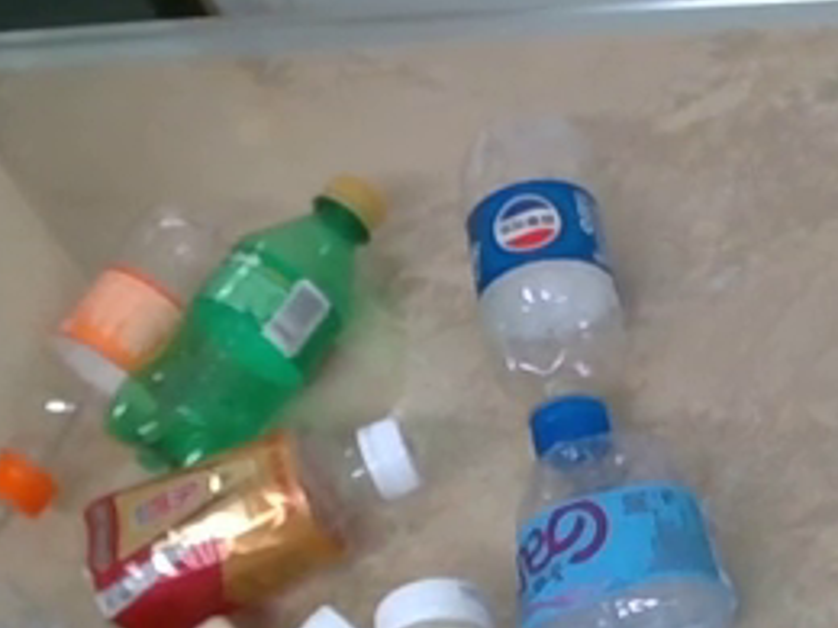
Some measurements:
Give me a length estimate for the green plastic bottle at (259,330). 16.0 cm
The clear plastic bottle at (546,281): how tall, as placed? 6.2 cm
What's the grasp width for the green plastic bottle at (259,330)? 6.1 cm
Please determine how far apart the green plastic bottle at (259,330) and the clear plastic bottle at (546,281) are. 12.8 cm
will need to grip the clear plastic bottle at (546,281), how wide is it 5.1 cm
